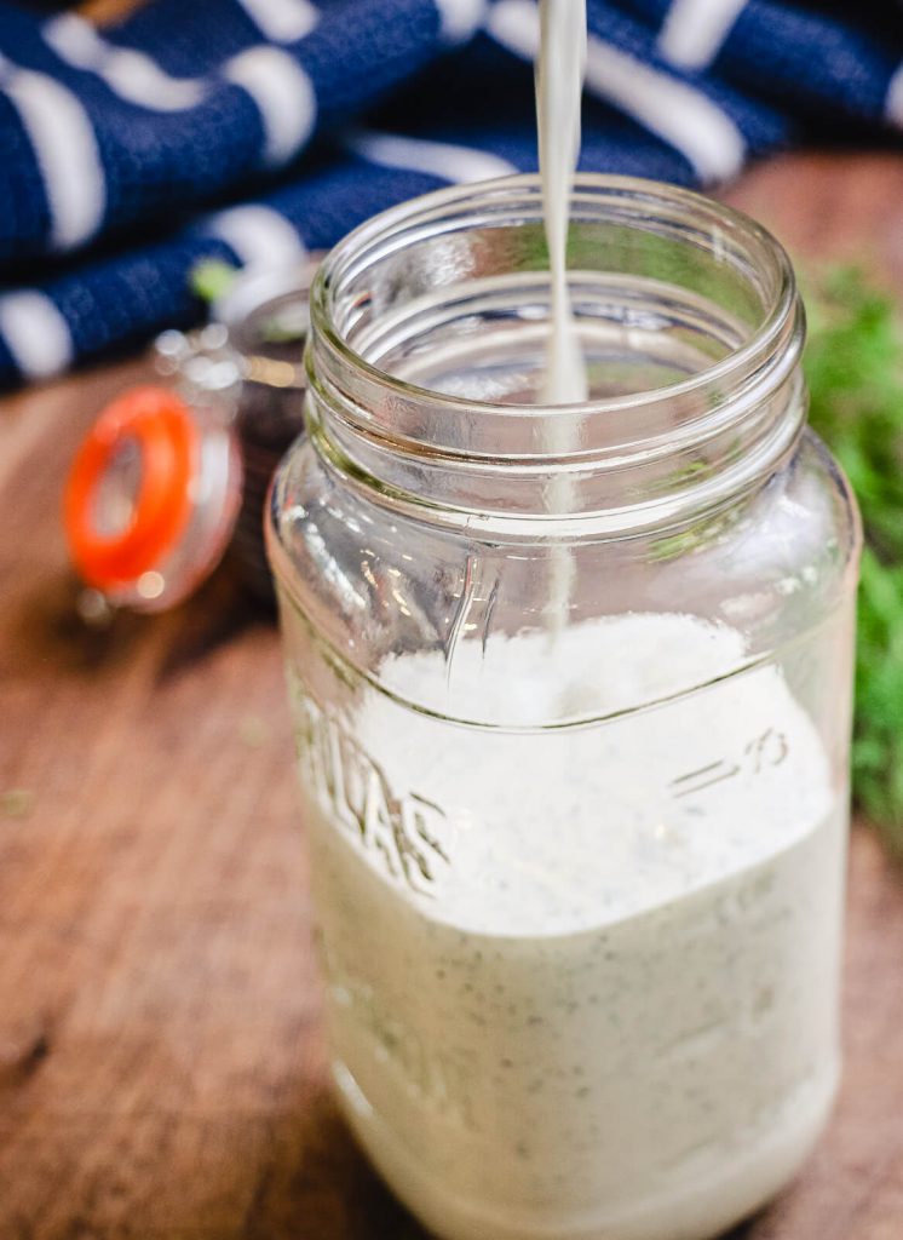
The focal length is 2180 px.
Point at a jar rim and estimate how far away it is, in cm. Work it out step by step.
Pixel: (530, 195)
Edge pixels: (311, 288), (794, 285)
Size in pixels = sqrt((794 - 311)^2 + (288 - 285)^2) = 483 px
Actual size: about 6.7 cm
Depth = focal length * actual size / size in pixels = 2180 * 6.7 / 483 = 30.2 cm
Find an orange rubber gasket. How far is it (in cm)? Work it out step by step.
Pixel: (155, 486)
Edge pixels: (101, 587), (162, 390)
Size in pixels = sqrt((162 - 101)^2 + (587 - 390)^2) = 206 px
Actual size: about 4.5 cm
Depth = focal length * actual size / size in pixels = 2180 * 4.5 / 206 = 47.6 cm
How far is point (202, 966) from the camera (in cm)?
40.0
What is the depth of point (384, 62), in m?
0.61
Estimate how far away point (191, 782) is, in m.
0.44
